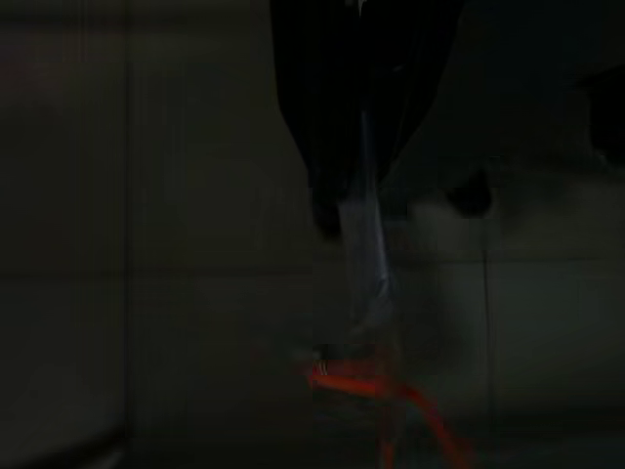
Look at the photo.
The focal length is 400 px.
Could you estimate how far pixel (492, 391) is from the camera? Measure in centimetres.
It's about 59.3 cm away.

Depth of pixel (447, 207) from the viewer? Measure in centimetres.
59.8 cm from the camera.

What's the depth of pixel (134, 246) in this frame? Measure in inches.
Pixel (134, 246) sits about 23.5 in away.

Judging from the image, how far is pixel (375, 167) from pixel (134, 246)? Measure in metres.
roughly 0.589 m

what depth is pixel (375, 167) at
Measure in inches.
About 3.2 in from the camera.

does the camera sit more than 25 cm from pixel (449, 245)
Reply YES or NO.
YES

